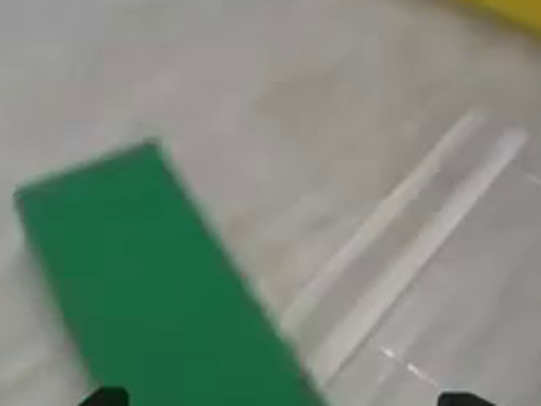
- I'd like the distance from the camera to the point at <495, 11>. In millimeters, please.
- 211 mm
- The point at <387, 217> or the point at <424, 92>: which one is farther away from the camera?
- The point at <424, 92>
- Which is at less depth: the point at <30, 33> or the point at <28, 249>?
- The point at <28, 249>
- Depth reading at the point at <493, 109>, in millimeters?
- 188 mm
